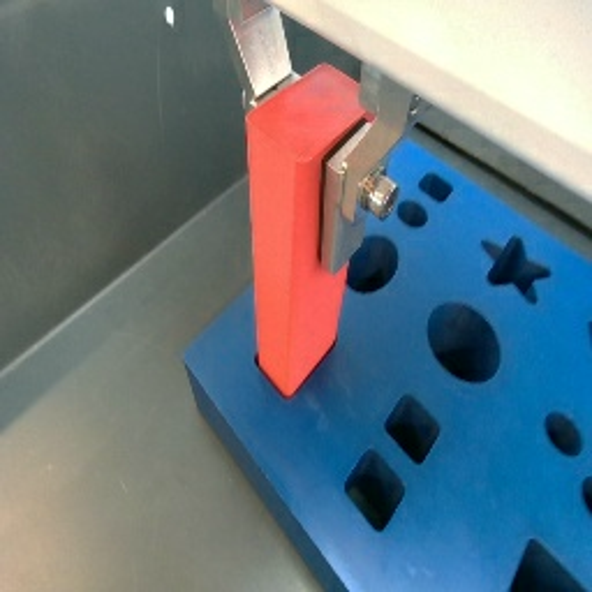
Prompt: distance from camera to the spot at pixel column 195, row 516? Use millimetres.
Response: Approx. 207mm

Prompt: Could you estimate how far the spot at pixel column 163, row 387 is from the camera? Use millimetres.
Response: Approx. 245mm

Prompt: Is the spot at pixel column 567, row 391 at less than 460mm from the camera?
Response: Yes

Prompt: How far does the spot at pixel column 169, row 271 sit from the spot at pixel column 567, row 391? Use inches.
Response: Approx. 10.7in

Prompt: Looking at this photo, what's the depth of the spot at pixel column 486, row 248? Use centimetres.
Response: Approx. 25.1cm

